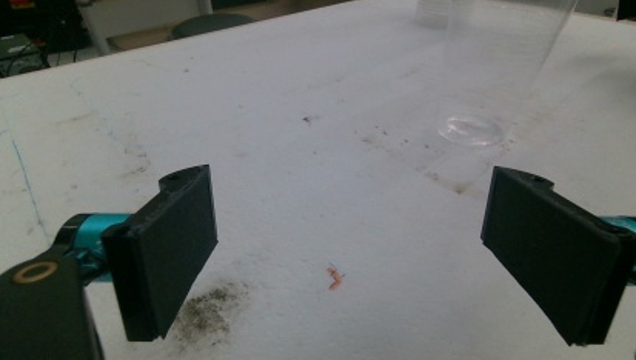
Q: For this image, is the camera closer to the orange fleck @ (334, 277) or not, when compared with point (274, 208)? Return a boolean.
A: True
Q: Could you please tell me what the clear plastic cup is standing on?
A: A white tabletop
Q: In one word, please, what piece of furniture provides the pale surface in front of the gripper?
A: Table
Q: From where this photo was taken, how far away is point (565, 30) (cm)?
A: Roughly 43.1 cm.
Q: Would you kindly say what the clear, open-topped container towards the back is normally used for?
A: It is normally used for holding drinks.
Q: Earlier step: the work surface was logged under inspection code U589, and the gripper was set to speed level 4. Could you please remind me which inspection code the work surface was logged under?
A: The work surface was logged under inspection code U589.
Q: How far away from the viewer does point (408, 303) sit (cm)?
A: Roughly 13.7 cm.
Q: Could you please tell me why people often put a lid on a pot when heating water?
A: A lid keeps the heat in, so the water boils sooner.
Q: Give me the depth of point (441, 146). Give it in cm.
A: Roughly 22.3 cm.
